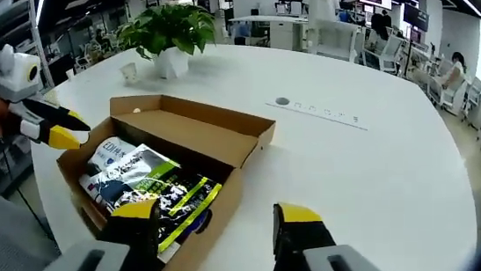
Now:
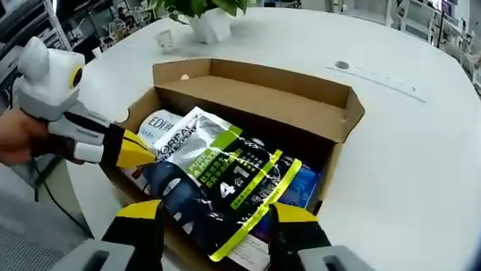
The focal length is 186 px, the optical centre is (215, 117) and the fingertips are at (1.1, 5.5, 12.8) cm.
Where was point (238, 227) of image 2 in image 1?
[167, 235]
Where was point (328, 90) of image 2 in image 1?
[253, 124]
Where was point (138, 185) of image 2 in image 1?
[91, 195]
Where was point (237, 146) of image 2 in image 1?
[174, 172]
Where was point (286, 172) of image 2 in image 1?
[209, 193]
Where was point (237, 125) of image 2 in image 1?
[171, 157]
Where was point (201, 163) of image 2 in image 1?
[146, 183]
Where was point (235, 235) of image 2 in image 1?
[164, 242]
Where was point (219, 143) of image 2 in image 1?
[159, 170]
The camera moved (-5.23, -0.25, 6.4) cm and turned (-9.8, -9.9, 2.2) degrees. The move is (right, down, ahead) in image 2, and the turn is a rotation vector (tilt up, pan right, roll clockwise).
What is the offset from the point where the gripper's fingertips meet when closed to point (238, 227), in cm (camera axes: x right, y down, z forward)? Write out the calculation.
Match in image 1: (167, 235)
Lens distortion: too large to triangulate
Estimated depth ≈ 13.7 cm
Right of the camera ≈ 2.0 cm
Down from the camera ≈ 9.4 cm
From the fingertips = (right, down, depth) - fingertips = (2.0, 9.4, 13.7) - (1.1, 5.5, 12.8) = (0.9, 3.9, 0.9) cm
If I closed now, would that point be between the fingertips? no
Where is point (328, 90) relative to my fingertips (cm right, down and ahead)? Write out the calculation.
Match in image 1: (253, 124)
Lens distortion: too large to triangulate
Estimated depth ≈ 26.5 cm
Right of the camera ≈ 18.7 cm
Down from the camera ≈ -4.5 cm
From the fingertips = (right, down, depth) - fingertips = (18.7, -4.5, 26.5) - (1.1, 5.5, 12.8) = (17.6, -10.0, 13.7) cm
If I closed now, would that point be between the fingertips? no
